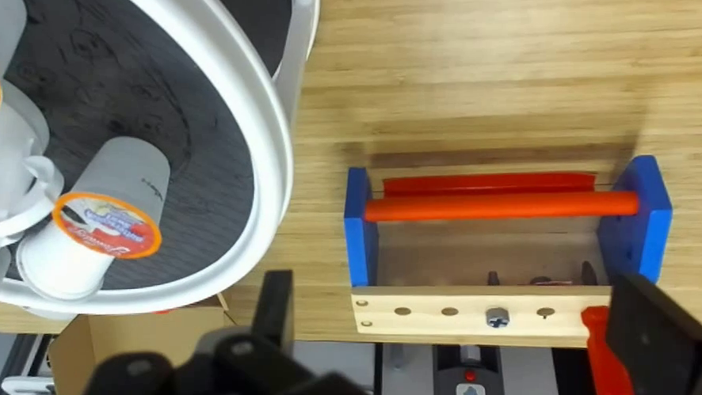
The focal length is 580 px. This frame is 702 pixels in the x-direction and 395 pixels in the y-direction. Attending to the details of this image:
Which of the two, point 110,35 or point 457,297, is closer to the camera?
point 110,35

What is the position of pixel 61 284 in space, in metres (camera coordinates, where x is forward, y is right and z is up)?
(0.320, -0.161, -0.049)

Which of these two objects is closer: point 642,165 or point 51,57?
point 51,57

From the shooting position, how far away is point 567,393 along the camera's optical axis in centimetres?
94.5

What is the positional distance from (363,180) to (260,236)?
0.635 ft

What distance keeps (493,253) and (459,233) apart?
1.73 inches

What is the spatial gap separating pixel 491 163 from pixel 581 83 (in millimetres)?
109

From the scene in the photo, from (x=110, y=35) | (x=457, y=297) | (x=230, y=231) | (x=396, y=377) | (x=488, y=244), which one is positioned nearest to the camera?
(x=110, y=35)

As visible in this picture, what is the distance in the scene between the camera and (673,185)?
54.4 centimetres

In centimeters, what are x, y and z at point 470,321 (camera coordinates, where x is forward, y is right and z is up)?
(52.5, 10.8, -11.3)

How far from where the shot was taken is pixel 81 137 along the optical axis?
0.296 meters

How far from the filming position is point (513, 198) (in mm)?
484

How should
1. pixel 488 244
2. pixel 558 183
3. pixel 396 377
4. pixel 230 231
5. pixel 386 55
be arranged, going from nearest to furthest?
pixel 230 231 < pixel 386 55 < pixel 558 183 < pixel 488 244 < pixel 396 377

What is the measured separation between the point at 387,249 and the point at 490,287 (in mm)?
141

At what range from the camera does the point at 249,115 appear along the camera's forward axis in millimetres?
265

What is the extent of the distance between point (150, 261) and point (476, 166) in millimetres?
315

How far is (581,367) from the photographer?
972mm

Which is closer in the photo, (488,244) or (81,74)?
(81,74)

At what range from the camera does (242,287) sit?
761 mm

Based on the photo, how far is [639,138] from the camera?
51.0cm

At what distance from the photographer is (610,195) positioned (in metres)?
0.472

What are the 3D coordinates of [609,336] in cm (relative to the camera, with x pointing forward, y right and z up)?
(16.1, 7.2, -3.9)

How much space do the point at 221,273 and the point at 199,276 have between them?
22mm
